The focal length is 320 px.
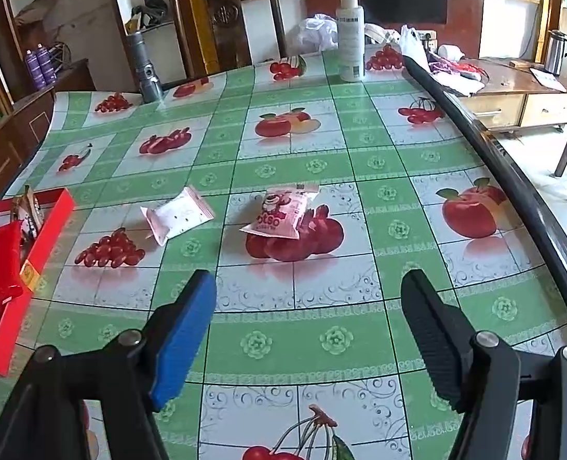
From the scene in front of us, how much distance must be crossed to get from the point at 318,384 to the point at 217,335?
0.08 metres

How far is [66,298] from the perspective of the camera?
0.884ft

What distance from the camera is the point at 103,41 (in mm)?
1322

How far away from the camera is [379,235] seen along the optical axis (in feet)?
0.90

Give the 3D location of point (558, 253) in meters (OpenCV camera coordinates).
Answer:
(0.242, 0.030, 0.206)

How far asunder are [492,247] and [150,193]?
370 mm

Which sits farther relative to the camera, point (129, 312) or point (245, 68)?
point (245, 68)

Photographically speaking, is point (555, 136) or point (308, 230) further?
point (555, 136)

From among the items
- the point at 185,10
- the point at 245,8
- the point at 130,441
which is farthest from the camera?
the point at 245,8

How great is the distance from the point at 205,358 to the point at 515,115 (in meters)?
1.87

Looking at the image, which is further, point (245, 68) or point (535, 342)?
point (245, 68)

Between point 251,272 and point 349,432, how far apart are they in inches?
5.94

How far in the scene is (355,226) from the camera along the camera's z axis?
28.4 centimetres

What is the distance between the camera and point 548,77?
1.28 m

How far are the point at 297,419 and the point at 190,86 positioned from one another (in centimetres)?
61.6

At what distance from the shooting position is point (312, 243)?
279 mm

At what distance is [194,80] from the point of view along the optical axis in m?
0.61

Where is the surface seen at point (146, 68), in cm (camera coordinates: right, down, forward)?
(-27.7, -30.8, 53.1)

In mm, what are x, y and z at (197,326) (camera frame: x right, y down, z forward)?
(-27, 31, 96)

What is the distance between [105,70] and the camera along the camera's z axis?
144.4cm

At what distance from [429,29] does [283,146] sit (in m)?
1.60

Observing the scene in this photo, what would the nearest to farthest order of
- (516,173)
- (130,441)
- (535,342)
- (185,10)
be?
(130,441), (535,342), (516,173), (185,10)

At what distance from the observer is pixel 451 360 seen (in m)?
0.07
